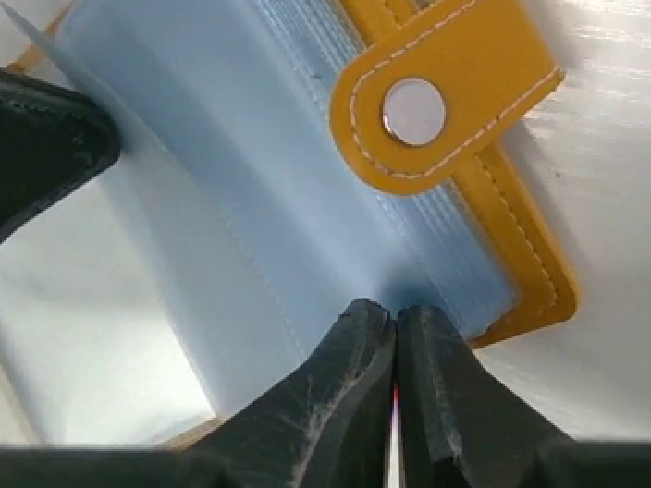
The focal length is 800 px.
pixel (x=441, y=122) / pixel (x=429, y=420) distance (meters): 0.054
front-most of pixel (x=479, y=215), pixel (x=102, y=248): pixel (x=479, y=215)
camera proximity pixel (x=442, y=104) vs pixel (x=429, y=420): pixel (x=429, y=420)
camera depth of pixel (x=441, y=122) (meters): 0.126
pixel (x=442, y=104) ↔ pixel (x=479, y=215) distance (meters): 0.027
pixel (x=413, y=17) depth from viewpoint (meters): 0.136
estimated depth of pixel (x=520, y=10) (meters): 0.125
